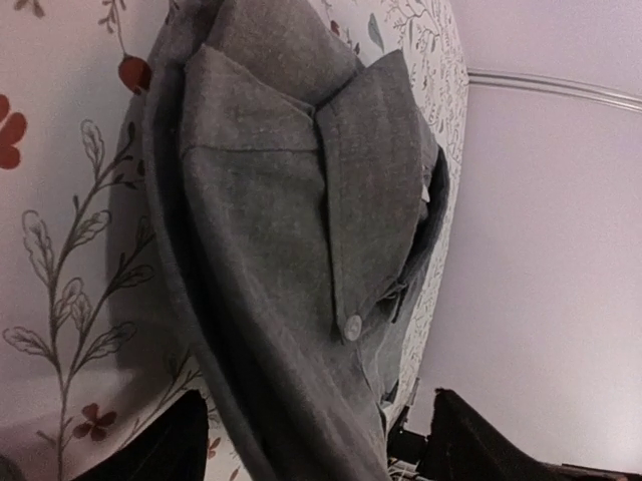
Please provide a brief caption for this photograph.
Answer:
A garment lying on floral-patterned fabric
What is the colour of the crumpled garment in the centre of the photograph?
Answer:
The garment is grey.
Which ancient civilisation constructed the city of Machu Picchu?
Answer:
Machu Picchu was constructed by the Inca civilisation.
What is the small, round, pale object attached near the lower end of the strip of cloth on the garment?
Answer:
It is a button.
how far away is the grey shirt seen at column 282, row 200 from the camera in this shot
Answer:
It's roughly 0.100 m from the lens.
